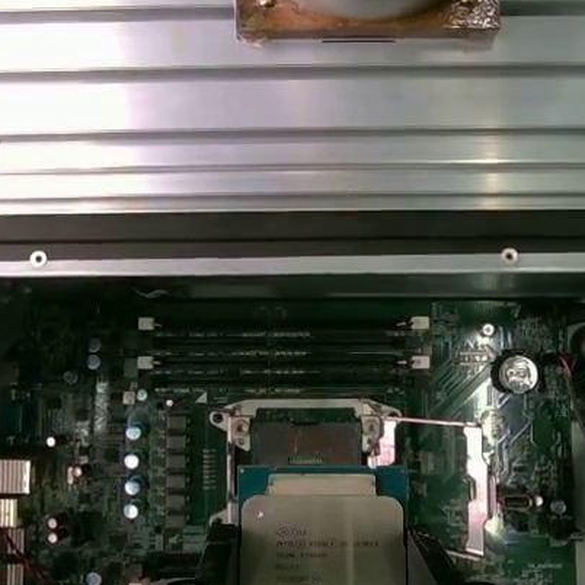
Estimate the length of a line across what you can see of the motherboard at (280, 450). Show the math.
Real size ≈ 30.5 cm
Edge pixels: (0, 446), (570, 456)
Size in the image = √((570 - 0)² + (456 - 446)²) = 570 px
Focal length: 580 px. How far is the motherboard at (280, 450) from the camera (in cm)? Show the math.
Distance from the camera = focal length · real size / size in the image = 580 · 30.5 / 570 = 31.0 cm
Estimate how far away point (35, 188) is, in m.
0.348
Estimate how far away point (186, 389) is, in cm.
31.3
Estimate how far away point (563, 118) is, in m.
0.343
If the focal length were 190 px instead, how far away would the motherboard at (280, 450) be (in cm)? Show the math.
Distance from the camera = focal length · real size / size in the image = 190 · 30.5 / 570 = 10.2 cm
